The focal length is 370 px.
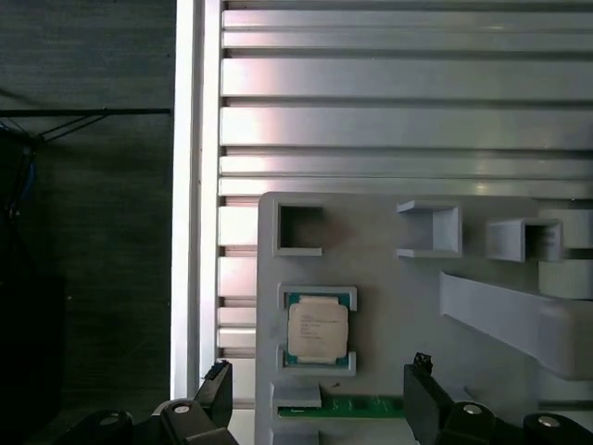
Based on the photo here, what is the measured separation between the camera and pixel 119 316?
111.7 cm

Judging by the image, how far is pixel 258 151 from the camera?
295 millimetres

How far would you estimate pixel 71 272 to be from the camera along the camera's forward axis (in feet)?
3.692

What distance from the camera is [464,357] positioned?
280 mm

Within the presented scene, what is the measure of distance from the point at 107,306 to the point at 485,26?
1.175 meters

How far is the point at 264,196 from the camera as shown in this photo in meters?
0.285

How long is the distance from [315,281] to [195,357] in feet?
0.376

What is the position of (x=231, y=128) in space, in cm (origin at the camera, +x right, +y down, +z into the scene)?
(-5.1, -7.9, 29.3)

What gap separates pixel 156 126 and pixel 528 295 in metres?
1.160

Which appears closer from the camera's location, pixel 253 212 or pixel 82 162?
pixel 253 212

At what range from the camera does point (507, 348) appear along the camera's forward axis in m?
0.281

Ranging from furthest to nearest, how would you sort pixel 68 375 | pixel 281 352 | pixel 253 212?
pixel 68 375 → pixel 253 212 → pixel 281 352

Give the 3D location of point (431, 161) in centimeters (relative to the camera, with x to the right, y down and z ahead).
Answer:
(10.8, -5.2, 29.1)

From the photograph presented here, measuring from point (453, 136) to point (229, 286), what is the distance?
0.702 feet

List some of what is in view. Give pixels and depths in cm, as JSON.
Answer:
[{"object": "slatted metal table", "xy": [408, 84], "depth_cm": 29.1}, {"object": "cpu", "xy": [317, 329], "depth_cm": 26.6}, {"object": "green memory stick", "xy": [357, 405], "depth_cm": 26.6}]

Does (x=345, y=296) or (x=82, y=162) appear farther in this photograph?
(x=82, y=162)

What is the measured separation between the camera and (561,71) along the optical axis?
29.0 centimetres

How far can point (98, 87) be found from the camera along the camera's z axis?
1.151 m
